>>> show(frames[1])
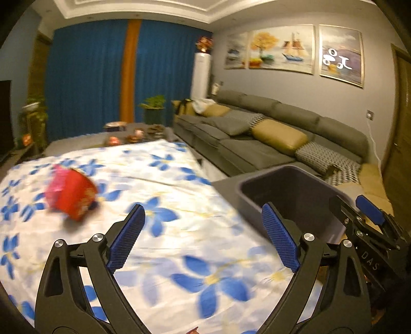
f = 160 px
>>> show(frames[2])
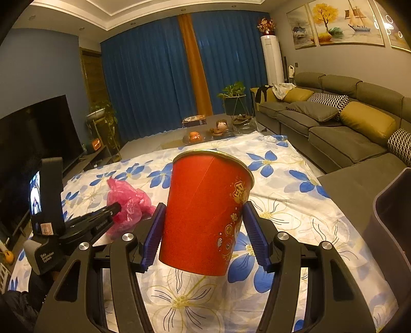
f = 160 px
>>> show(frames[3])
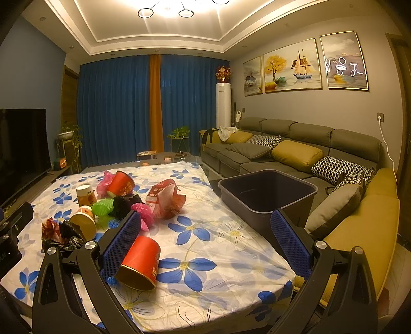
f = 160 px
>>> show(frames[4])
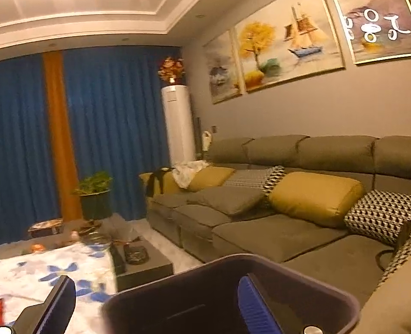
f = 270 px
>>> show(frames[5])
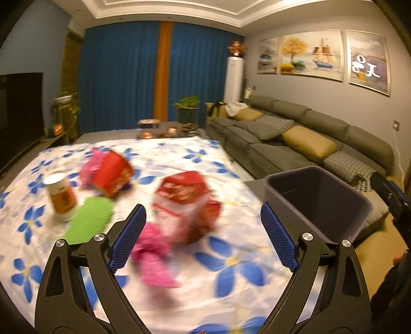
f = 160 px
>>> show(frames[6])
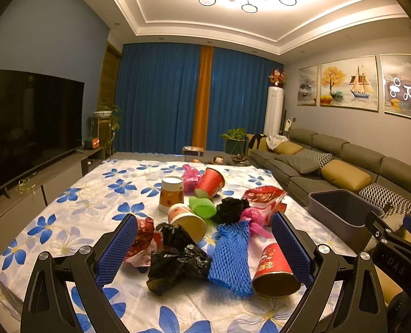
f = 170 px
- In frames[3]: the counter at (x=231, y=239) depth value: 12.1 inches
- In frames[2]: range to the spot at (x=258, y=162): 13.7 inches
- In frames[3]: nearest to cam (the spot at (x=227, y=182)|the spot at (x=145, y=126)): the spot at (x=227, y=182)
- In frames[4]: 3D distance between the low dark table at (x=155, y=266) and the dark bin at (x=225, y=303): 29.5 inches
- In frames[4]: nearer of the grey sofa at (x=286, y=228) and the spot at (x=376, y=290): the spot at (x=376, y=290)
